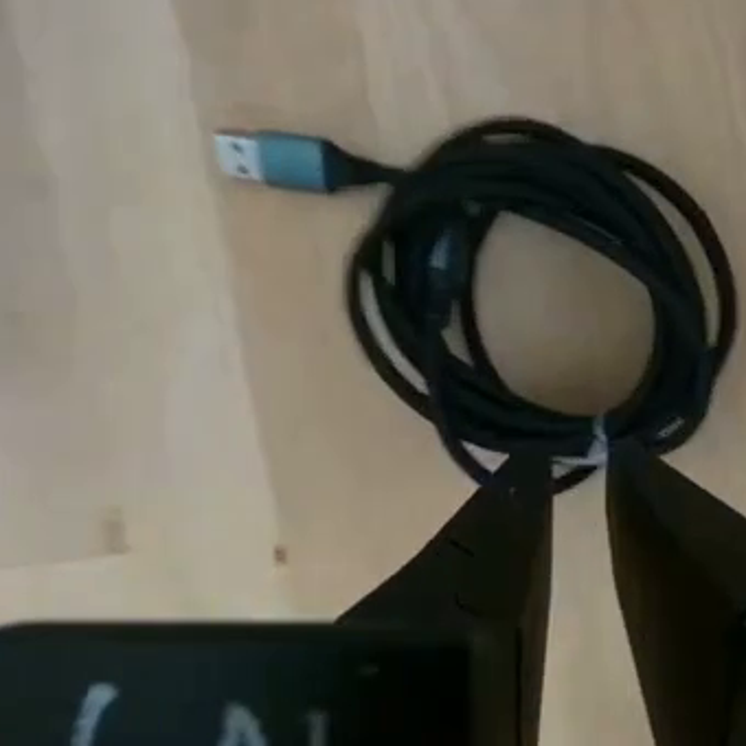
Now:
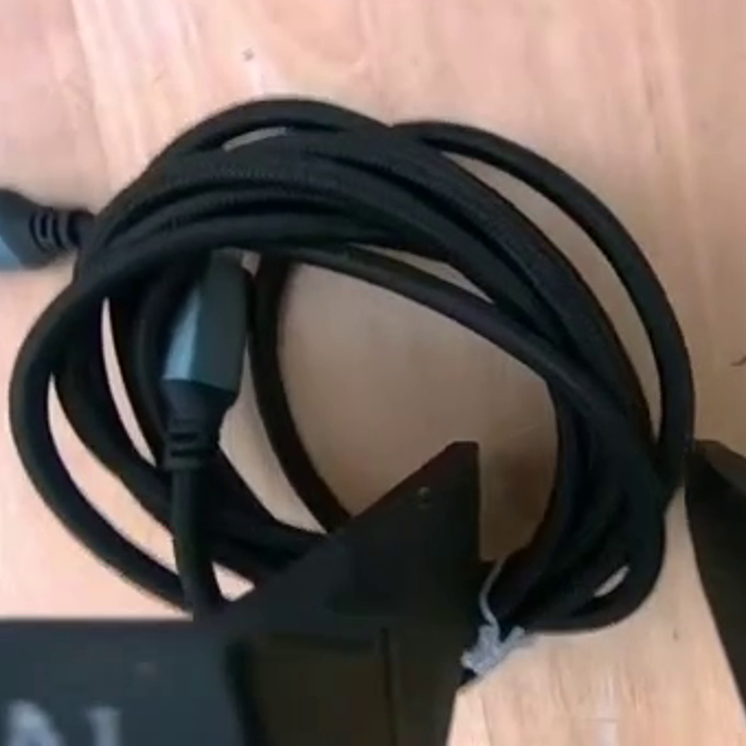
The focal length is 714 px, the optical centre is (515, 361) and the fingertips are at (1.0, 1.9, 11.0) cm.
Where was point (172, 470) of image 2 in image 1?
[425, 339]
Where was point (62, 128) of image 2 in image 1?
[345, 102]
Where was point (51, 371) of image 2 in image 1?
[367, 275]
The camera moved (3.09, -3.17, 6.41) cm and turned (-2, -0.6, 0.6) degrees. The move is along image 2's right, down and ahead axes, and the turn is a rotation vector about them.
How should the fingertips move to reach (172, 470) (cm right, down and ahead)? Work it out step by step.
Match in image 1: (425, 339)
Lens distortion: small
With the camera's turn undone = (425, 339) rotated by (2, 0.6, -0.6) degrees = (432, 315)
Disparity in x = 432 - 172 = 260 px
Pixels from centre = 432 - 515 = -83 px
Depth = (focal length * move right - pixels from centre * move ahead) / disparity = (714 * 3.09 - (-83) * 6.41) / 260 = (2206.26 - (-532.03)) / 260 = 2738.29 / 260 = 10.5 cm
Right of the camera = (x - centre x) * depth / focal length = (172 - 515) * 10.5 / 714 = -5.0 cm
Down from the camera = (y - centre y) * depth / focal length = (470 - 361) * 10.5 / 714 = 1.6 cm
Offset = (right, down, depth) - fingertips = (-5.0, 1.6, 10.5) - (1.0, 1.9, 11.0) = (-6.0, -0.3, -0.5) cm
If I closed now, would that point be between the fingertips? no
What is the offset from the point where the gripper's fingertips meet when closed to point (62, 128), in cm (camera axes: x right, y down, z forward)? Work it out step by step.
Match in image 1: (345, 102)
Lens distortion: small
With the camera's turn undone = (345, 102) rotated by (2, 0.6, -0.6) degrees = (348, 76)
Disparity in x = 348 - 62 = 286 px
Pixels from centre = 348 - 515 = -167 px
Depth = (focal length * move right - pixels from centre * move ahead) / disparity = (714 * 3.09 - (-167) * 6.41) / 286 = (2206.26 - (-1070.47)) / 286 = 3276.73 / 286 = 11.5 cm
Right of the camera = (x - centre x) * depth / focal length = (62 - 515) * 11.5 / 714 = -7.3 cm
Down from the camera = (y - centre y) * depth / focal length = (128 - 361) * 11.5 / 714 = -3.8 cm
Offset = (right, down, depth) - fingertips = (-7.3, -3.8, 11.5) - (1.0, 1.9, 11.0) = (-8.3, -5.7, 0.5) cm
If I closed now, would that point be between the fingertips? no
